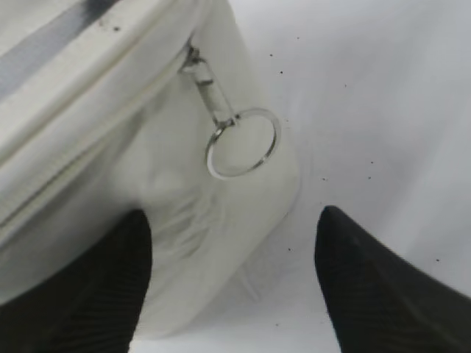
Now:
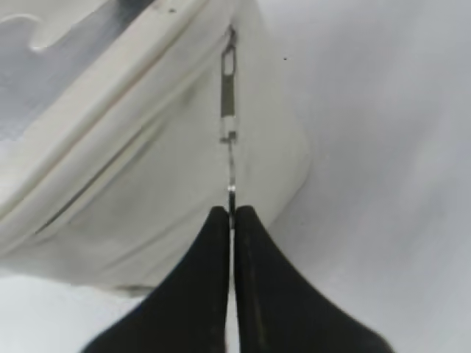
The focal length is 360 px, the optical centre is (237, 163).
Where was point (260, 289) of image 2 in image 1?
on the gripper
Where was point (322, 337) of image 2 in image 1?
on the gripper
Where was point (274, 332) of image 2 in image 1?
on the gripper
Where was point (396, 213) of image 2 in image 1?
hidden
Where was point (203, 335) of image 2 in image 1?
on the gripper
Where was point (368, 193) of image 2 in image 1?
hidden
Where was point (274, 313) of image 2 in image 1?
on the gripper
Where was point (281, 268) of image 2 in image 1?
on the gripper
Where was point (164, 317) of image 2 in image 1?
on the gripper
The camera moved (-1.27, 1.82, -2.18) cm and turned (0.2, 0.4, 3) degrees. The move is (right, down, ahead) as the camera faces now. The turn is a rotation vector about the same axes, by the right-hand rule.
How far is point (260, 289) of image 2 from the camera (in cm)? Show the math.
Match in image 1: it moves with the camera, so can't triangulate
Depth by eye ≈ 7.4 cm
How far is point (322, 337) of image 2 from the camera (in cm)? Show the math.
Match in image 1: it moves with the camera, so can't triangulate
Depth by eye ≈ 5.7 cm
